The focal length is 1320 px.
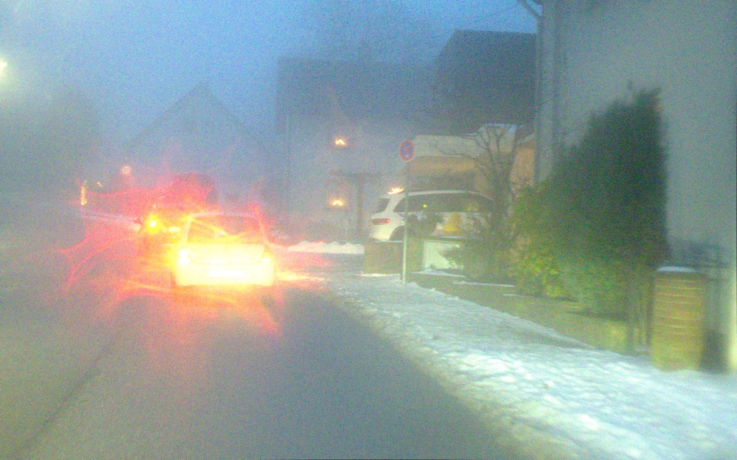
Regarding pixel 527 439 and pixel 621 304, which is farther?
pixel 621 304

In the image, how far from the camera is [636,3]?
20.0 meters

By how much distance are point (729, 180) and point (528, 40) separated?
710 inches

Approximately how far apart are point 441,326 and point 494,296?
3811mm

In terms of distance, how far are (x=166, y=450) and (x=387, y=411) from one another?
7.13 ft

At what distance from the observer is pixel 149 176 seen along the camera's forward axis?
72733mm

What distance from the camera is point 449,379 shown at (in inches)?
459

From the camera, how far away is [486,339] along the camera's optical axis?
46.5 ft

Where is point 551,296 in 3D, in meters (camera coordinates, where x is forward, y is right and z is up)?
(18.11, 2.55, -0.98)

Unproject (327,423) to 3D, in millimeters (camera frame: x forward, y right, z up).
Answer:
(9313, -272, -1393)

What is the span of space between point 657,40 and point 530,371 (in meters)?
8.41

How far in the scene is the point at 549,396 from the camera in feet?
34.5

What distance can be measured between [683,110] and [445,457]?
33.1 ft

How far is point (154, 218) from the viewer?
33.2m

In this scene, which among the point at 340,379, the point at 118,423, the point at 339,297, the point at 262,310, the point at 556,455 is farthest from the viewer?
the point at 339,297

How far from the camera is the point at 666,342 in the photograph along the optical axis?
1177 centimetres

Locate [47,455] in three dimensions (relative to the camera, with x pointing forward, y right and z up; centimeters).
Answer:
(802, -194, -140)

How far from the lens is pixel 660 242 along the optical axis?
46.0 ft

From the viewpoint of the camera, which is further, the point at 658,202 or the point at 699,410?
the point at 658,202

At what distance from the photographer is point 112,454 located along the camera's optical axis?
807 cm

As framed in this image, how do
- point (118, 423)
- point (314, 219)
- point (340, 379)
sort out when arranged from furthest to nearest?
point (314, 219), point (340, 379), point (118, 423)

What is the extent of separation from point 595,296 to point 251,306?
655 cm
